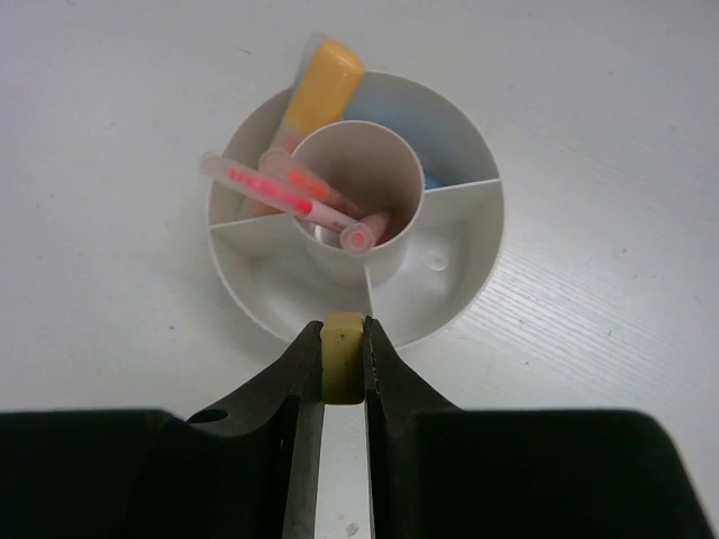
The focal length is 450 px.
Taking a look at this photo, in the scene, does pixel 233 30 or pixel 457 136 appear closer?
pixel 457 136

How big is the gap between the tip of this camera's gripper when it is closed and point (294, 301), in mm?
148

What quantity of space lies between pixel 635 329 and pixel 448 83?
215 millimetres

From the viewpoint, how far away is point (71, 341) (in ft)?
0.967

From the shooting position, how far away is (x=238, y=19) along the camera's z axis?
0.340 m

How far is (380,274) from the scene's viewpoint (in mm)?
244

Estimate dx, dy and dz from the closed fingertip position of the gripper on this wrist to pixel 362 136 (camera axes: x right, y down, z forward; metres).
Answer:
(0.005, -0.080, 0.050)

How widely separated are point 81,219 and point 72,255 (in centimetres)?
2.6

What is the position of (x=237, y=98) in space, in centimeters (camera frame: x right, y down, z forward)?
(-9.2, -13.0, 32.7)

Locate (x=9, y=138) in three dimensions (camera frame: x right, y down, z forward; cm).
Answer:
(-26.0, -9.9, 32.4)

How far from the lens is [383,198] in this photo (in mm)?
229

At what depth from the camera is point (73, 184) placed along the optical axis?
316 mm

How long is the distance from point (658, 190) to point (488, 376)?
180 mm

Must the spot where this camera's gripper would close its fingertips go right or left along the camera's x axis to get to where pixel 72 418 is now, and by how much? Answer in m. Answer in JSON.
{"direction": "left", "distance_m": 0.017}

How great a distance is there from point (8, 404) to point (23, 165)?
16.9 centimetres

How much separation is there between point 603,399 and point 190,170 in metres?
0.320

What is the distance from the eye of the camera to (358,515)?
27.1 cm

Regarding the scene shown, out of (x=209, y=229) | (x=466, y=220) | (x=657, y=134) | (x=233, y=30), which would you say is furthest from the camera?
(x=233, y=30)

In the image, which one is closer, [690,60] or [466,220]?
[466,220]

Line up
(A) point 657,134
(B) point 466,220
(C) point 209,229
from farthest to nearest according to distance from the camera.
(A) point 657,134 > (B) point 466,220 > (C) point 209,229

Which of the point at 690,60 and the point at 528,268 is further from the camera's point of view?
the point at 690,60

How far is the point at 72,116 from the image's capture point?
0.327m

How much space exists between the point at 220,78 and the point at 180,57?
0.037 m

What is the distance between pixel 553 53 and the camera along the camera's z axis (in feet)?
1.085

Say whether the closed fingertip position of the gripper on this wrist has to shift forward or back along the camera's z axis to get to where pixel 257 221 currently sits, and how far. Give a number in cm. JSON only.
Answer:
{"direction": "forward", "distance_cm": 6.3}

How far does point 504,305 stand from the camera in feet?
0.965

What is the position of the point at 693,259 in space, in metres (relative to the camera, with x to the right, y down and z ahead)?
(0.226, -0.009, 0.298)
